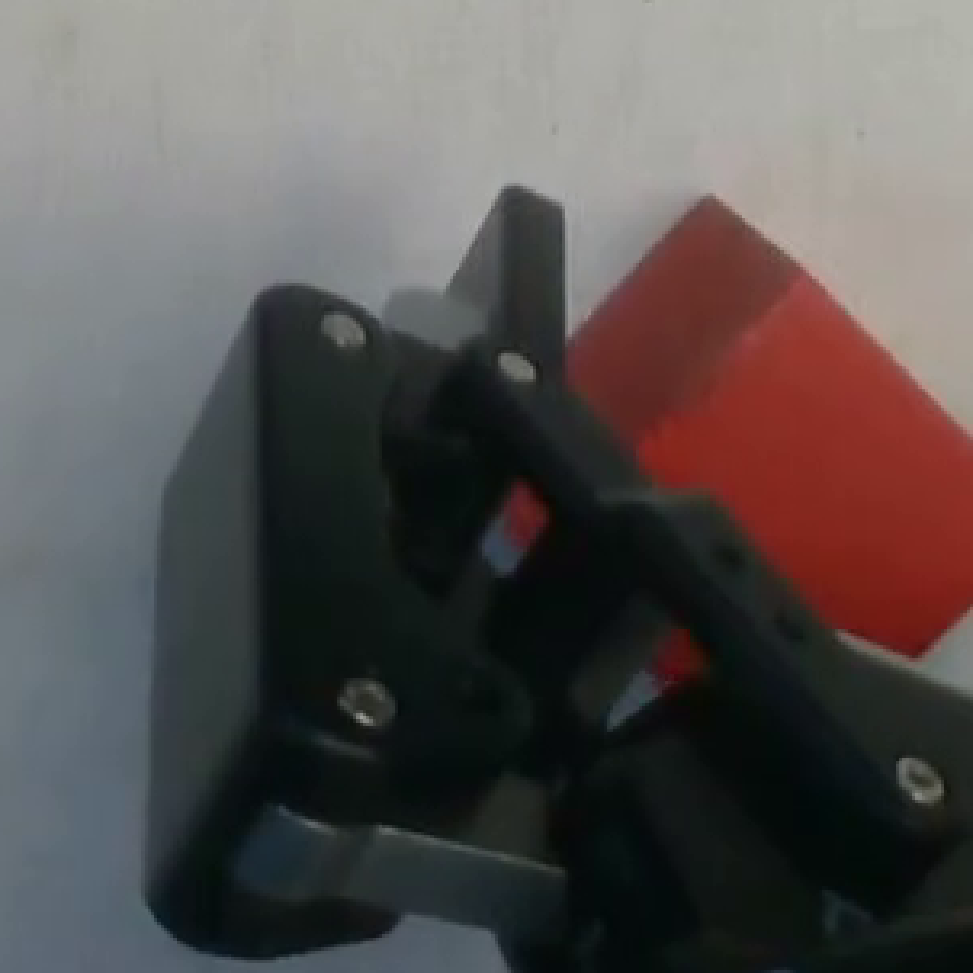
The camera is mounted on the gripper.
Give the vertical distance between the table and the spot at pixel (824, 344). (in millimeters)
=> 55
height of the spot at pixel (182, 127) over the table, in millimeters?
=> 0
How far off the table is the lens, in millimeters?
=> 272
